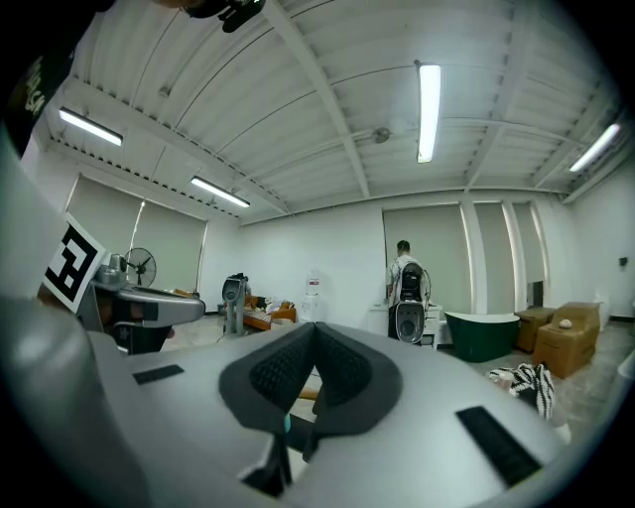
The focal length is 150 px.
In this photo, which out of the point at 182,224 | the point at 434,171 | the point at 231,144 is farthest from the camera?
the point at 182,224

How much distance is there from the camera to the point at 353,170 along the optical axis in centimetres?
223.7

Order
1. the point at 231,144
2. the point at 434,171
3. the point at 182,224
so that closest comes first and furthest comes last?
1. the point at 231,144
2. the point at 434,171
3. the point at 182,224

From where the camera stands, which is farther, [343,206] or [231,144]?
[343,206]

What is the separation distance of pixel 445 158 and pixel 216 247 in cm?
535.4

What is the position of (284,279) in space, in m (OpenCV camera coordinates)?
(-0.804, 0.623, 3.327)

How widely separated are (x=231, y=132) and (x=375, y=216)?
8.772ft

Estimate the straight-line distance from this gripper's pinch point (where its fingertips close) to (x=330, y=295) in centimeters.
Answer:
279.8

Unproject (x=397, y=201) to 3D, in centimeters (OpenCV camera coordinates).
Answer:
(148.2, -95.6, 258.9)

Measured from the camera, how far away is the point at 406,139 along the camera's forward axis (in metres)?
1.51

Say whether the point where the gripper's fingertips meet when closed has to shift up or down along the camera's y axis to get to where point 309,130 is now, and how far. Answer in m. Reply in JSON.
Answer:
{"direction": "up", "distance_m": 1.538}

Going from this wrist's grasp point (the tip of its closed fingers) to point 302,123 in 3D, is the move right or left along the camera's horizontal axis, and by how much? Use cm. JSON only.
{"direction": "left", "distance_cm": 19.7}

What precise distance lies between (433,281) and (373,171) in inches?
82.73

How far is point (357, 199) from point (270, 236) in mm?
2336

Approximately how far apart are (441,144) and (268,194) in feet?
10.17

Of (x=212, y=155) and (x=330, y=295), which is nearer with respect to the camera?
(x=212, y=155)

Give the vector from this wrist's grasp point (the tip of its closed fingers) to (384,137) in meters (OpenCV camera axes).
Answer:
(0.658, -1.204, 1.109)

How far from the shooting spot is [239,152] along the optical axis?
70.84 inches

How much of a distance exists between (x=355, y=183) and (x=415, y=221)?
131.0 cm

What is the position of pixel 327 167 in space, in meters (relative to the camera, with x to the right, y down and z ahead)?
(0.134, -1.357, 2.202)

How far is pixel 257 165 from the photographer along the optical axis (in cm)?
211.0

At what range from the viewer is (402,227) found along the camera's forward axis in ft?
8.33

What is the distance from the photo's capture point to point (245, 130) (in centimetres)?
144.8

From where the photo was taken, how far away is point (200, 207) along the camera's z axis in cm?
326.0

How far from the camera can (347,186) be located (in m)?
2.68

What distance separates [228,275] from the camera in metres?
3.94
